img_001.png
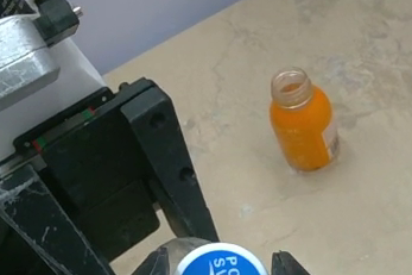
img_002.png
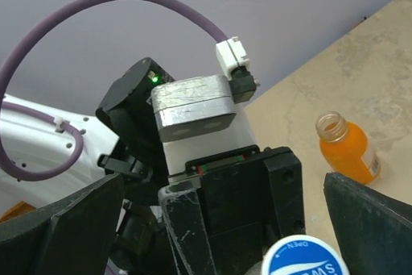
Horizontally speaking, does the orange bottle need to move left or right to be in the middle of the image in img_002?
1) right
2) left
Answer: 2) left
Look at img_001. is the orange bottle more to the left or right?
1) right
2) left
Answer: 1) right
